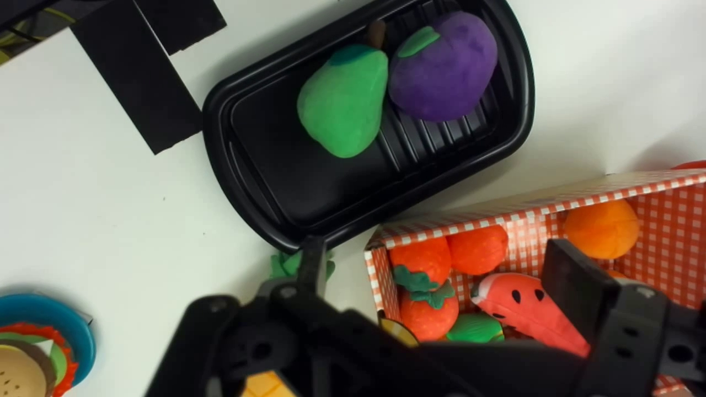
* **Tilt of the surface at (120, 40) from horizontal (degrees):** 1
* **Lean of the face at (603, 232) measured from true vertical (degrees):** 61
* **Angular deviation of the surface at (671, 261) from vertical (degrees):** 2
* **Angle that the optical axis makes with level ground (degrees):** 74
